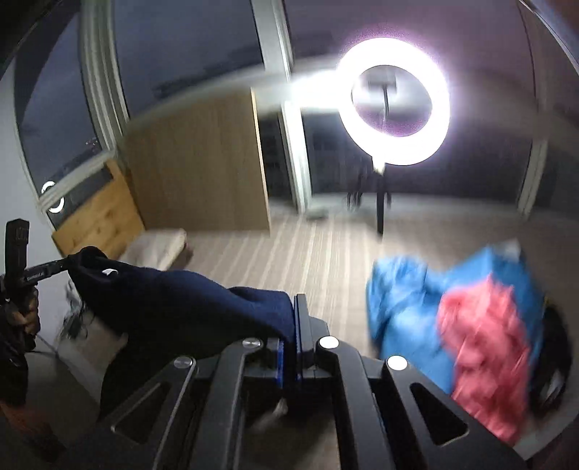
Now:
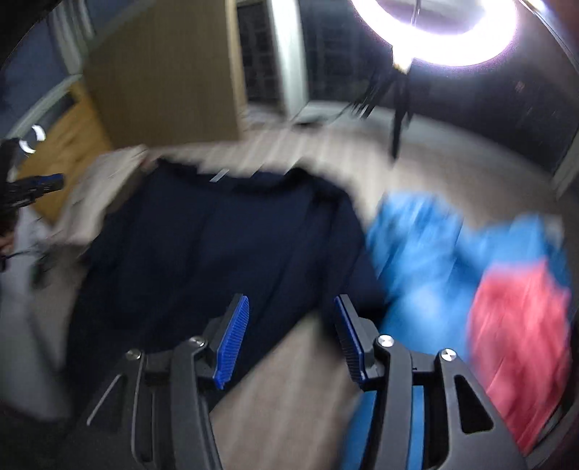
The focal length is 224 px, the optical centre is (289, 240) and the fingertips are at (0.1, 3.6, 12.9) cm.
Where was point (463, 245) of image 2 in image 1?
[430, 279]
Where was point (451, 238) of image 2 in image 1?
[420, 277]
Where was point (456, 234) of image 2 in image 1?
[424, 274]
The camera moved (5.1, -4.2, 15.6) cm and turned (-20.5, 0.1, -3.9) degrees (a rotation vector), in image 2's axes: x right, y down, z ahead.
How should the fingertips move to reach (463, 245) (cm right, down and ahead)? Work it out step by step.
In image 1: (430, 279)
Lens distortion: too large to triangulate
Estimated depth ≈ 20.8 cm
Right of the camera ≈ 20.8 cm
Down from the camera ≈ 0.6 cm
From the fingertips = (right, down, depth) - fingertips = (20.8, 0.6, 20.8) - (0.1, 3.6, 12.9) = (20.7, -3.0, 7.9) cm
Would closing now pinch that exact spot? no
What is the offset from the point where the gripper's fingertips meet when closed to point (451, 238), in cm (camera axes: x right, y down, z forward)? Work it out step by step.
In image 1: (420, 277)
Lens distortion: too large to triangulate
Estimated depth ≈ 21.9 cm
Right of the camera ≈ 19.6 cm
Down from the camera ≈ -0.3 cm
From the fingertips = (right, down, depth) - fingertips = (19.6, -0.3, 21.9) - (0.1, 3.6, 12.9) = (19.5, -3.9, 9.0) cm
Would closing now pinch that exact spot? no
